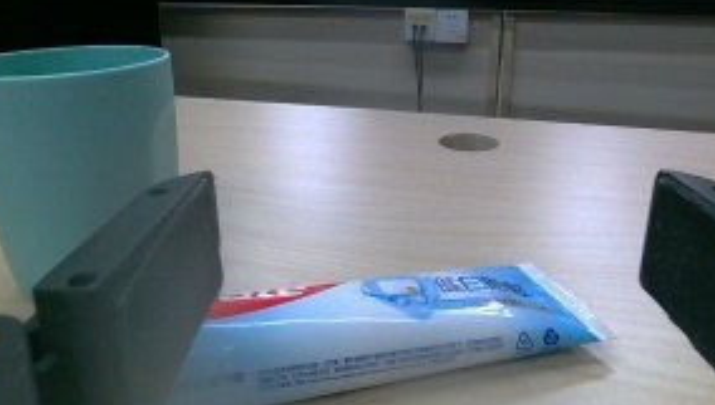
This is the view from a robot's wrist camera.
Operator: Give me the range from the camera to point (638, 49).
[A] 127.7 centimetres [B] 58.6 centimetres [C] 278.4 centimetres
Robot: [A]
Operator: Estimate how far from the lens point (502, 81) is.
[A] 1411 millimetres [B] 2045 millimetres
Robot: [A]
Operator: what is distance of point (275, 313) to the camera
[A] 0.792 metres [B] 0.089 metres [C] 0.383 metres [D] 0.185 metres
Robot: [D]
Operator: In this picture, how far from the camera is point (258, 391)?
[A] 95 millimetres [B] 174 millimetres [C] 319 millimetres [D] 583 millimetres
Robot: [B]
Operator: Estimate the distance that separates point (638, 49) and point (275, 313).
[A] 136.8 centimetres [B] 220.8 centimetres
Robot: [A]
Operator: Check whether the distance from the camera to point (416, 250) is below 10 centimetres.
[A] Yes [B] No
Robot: [B]
